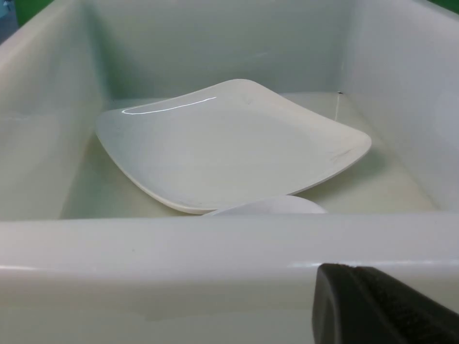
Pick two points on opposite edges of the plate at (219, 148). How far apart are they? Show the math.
True size ≈ 24.2 cm
Edges: (119, 168), (333, 121)
Size in the image = √((333 − 119)² + (168 − 121)²) = 219 px
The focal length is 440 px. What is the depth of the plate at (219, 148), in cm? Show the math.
Depth = focal length × true size / size in the image = 440 × 24.2 / 219 = 48.6 cm
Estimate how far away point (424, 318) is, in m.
0.087
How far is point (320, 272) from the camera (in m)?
0.111
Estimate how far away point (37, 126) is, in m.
0.373
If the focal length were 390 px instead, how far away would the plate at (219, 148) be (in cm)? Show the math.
Depth = focal length × true size / size in the image = 390 × 24.2 / 219 = 43.1 cm
